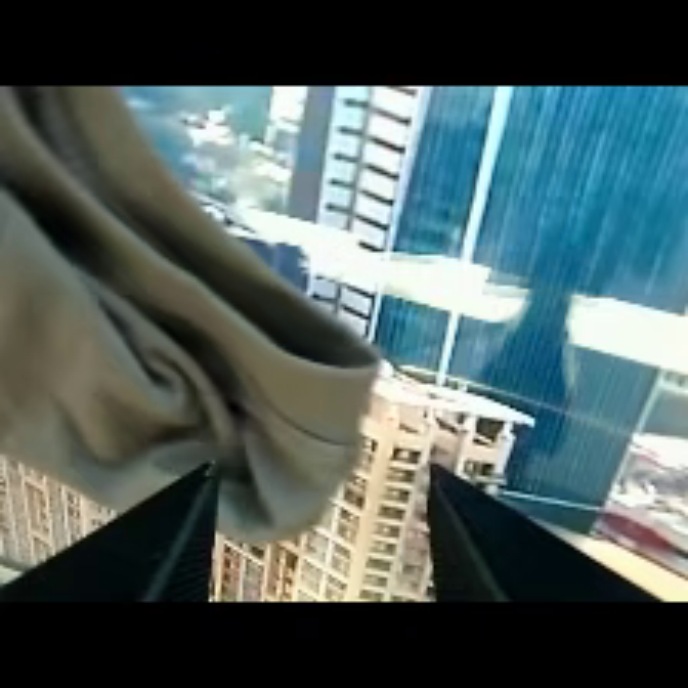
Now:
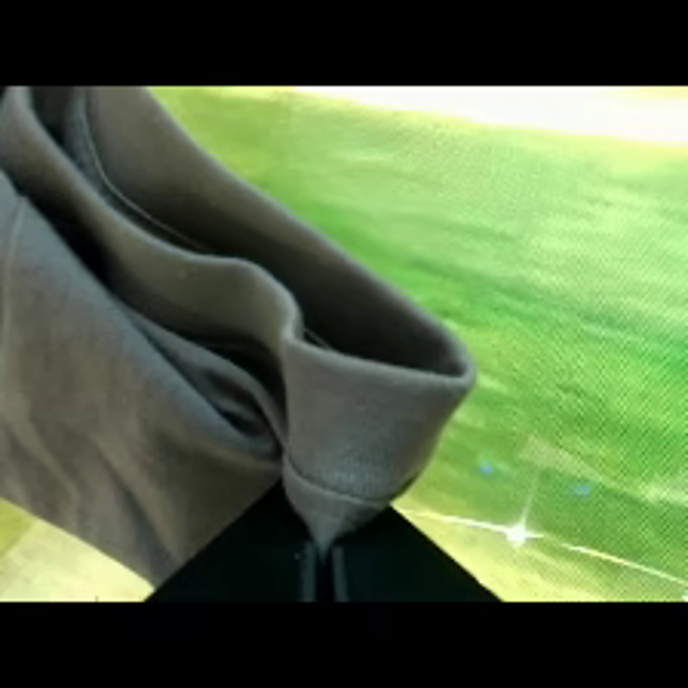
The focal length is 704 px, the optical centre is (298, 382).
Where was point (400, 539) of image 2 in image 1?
on the gripper
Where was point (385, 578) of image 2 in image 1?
on the gripper
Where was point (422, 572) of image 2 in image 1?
on the gripper
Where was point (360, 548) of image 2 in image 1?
on the gripper
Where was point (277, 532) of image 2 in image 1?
on the gripper
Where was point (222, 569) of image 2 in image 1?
on the gripper
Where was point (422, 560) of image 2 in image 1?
on the gripper
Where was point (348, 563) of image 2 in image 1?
on the gripper
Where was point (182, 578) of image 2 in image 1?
on the gripper
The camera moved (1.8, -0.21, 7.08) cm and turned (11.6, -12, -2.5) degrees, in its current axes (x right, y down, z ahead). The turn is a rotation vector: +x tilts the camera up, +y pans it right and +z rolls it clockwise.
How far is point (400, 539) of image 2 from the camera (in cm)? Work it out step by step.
In image 1: it moves with the camera, so can't triangulate
Estimated depth: about 12.1 cm
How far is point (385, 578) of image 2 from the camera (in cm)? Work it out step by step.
In image 1: it moves with the camera, so can't triangulate
Estimated depth: about 10.8 cm
